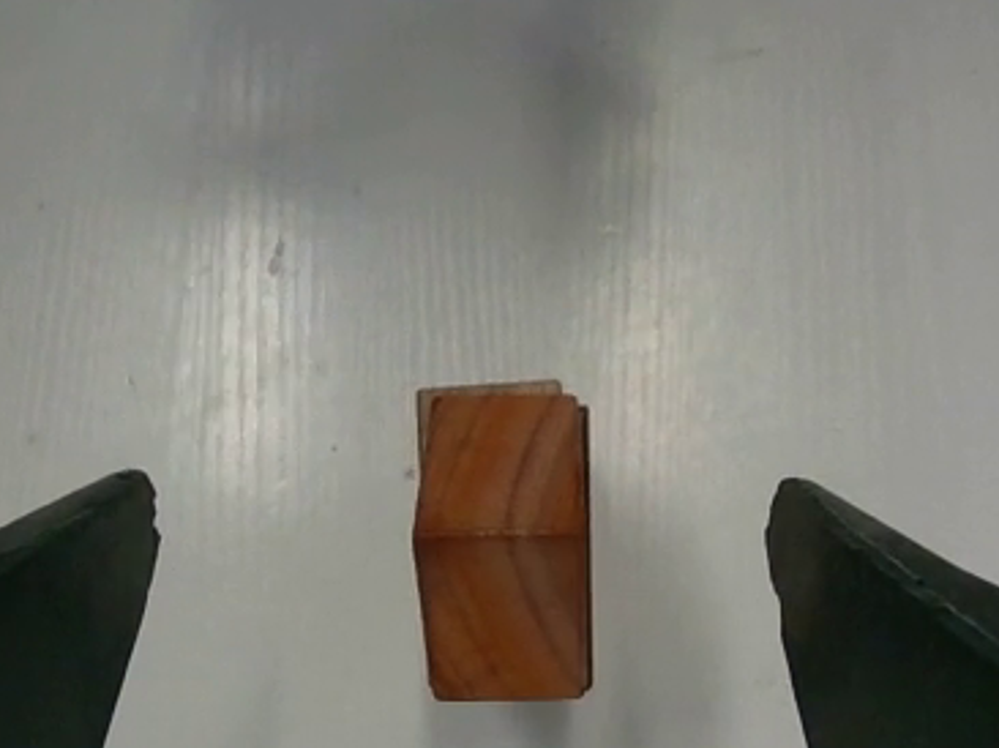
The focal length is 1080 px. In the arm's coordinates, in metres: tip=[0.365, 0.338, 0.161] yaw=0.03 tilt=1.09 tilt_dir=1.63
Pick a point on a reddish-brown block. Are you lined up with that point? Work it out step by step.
Reddish-brown block: at (503, 517)
Where the gripper would land if lowered vertically: (487, 529)
Error right in the image ≈ 0.003 m
Error up in the image ≈ 0.003 m
Image right, in the arm's axes = (cos(yaw), sin(yaw)) = (cos(0.03), sin(0.03)) = (1.000, 0.030)
Image up, in the arm's axes = (-sin(yaw), cos(yaw)) = (-0.030, 1.000)
Move = error right × image right + error up × image up = 0.003 × (1.000, 0.030) + 0.003 × (-0.030, 1.000) = (0.003, 0.003) m
Goal = tip + move = (0.365, 0.338) + (0.003, 0.003) = (0.368, 0.341) m
Length of the move = √(0.003² + 0.003²) = 0.004 m
Lined up (within 0.02 m)? 0.004 < 0.02, so yes
